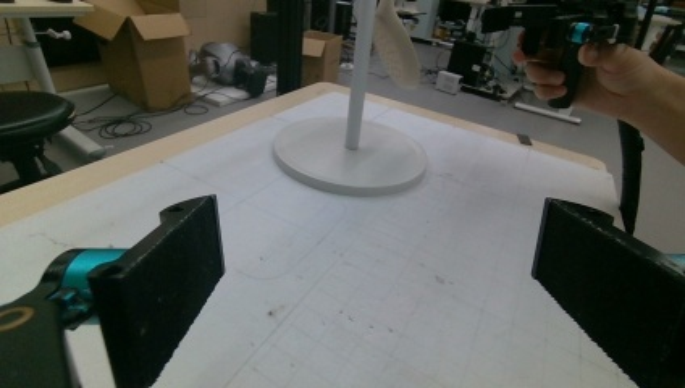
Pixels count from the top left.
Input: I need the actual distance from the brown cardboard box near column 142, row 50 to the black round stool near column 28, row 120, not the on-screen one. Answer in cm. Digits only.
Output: 108.9
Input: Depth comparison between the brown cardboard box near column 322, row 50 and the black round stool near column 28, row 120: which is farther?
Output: brown cardboard box
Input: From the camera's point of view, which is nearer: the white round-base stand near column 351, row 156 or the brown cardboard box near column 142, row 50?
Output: white round-base stand
